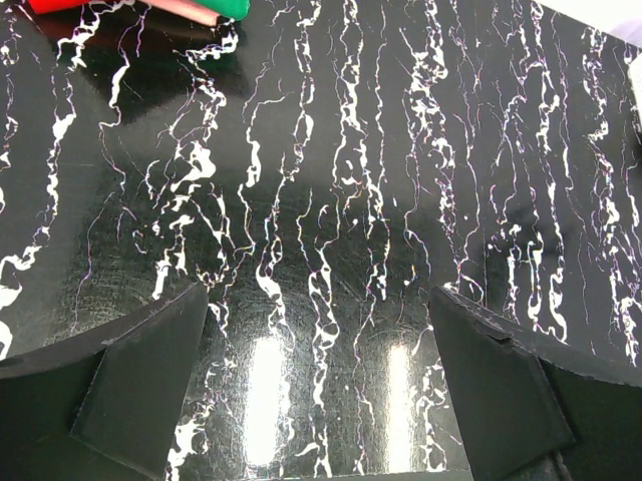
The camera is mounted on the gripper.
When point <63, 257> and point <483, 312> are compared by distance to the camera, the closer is point <483, 312>.
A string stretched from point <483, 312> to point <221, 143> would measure 34.6 cm.
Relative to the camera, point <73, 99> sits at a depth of 36.0 cm.
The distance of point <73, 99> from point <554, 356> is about 42.7 cm.
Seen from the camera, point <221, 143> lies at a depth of 40.1 cm.
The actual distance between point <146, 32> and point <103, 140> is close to 13.0 cm.
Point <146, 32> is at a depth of 40.0 cm.
